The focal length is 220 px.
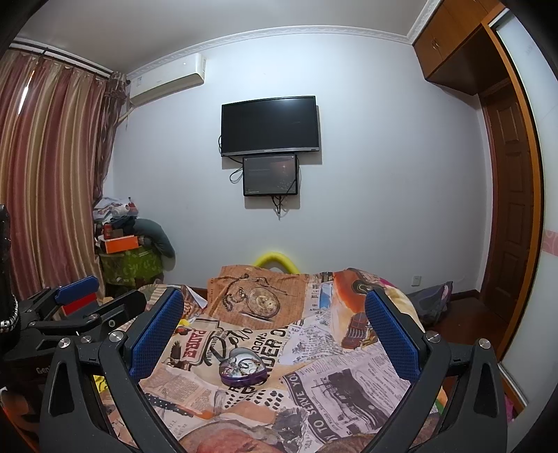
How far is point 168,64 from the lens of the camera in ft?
4.554

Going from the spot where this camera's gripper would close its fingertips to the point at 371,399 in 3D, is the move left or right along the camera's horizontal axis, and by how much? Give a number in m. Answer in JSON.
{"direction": "right", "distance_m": 0.182}

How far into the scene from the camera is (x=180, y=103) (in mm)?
1578

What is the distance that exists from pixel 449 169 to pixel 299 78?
1446 millimetres

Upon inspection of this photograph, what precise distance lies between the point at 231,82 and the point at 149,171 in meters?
1.088

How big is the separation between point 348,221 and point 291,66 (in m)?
1.338

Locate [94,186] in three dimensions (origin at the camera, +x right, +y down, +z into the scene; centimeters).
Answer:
(-172.8, -42.6, 154.0)

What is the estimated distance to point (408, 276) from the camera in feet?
4.942

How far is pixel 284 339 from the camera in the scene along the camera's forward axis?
1.699 ft

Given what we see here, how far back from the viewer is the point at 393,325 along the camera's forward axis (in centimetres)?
8.7

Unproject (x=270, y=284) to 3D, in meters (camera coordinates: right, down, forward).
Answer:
(-0.007, 0.229, 0.893)

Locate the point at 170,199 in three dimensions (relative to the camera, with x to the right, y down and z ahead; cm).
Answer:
(-88.8, -27.2, 172.5)

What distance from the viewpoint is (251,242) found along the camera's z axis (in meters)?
1.671

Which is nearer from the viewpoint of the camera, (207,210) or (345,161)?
(345,161)

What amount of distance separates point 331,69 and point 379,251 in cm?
151.3

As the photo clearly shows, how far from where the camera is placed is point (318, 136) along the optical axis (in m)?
1.404

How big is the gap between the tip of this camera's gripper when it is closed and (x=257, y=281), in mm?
754

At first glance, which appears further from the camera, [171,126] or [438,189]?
[171,126]

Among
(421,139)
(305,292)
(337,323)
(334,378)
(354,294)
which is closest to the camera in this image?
(334,378)

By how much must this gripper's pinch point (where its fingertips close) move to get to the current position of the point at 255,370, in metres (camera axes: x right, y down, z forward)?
(-0.037, 0.259, 0.254)

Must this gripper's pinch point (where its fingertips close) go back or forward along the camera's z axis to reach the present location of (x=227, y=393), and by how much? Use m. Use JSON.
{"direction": "forward", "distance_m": 0.205}

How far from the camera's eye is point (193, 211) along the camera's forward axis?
170.7 centimetres

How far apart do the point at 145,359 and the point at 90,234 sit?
1.977m

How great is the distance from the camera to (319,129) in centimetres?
144.0

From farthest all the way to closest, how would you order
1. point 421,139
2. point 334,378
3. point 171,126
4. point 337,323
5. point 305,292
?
point 171,126
point 421,139
point 305,292
point 337,323
point 334,378

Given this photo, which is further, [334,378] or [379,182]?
[379,182]

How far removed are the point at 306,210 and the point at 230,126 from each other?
0.858 metres
